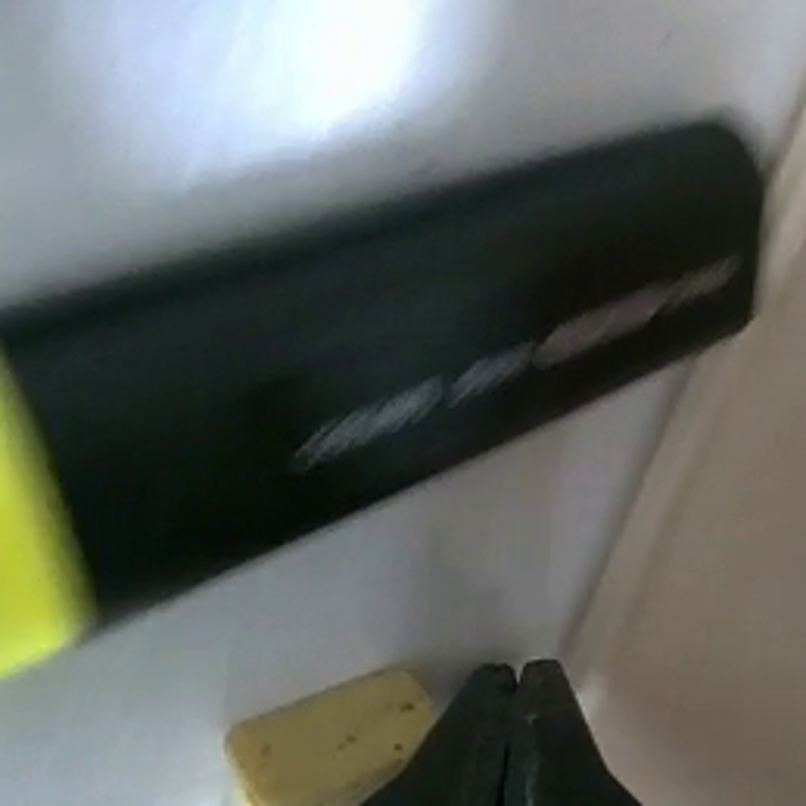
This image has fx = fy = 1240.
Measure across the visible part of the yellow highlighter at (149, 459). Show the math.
Actual size ~ 2.4 cm
Edge pixels: (77, 293), (202, 581)
Size in the image = sqrt((202 - 77)**2 + (581 - 293)**2) = 314 px
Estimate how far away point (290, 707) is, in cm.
13.1
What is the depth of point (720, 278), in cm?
12.0
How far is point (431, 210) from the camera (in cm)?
10.2
